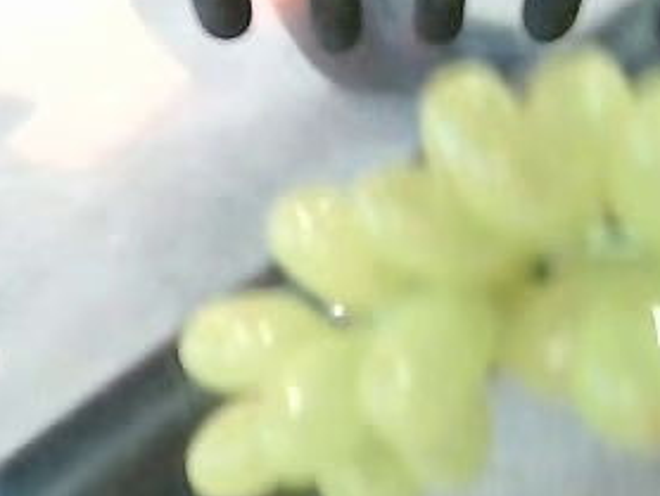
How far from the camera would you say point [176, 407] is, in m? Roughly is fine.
0.21 metres.
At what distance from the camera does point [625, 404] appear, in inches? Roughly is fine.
Approximately 5 inches.
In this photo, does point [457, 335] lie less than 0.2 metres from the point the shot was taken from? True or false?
True.
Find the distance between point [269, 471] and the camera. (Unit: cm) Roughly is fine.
Estimated at 15 centimetres.
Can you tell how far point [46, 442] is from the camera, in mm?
224 millimetres or so.
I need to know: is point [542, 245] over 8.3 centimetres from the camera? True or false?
True.
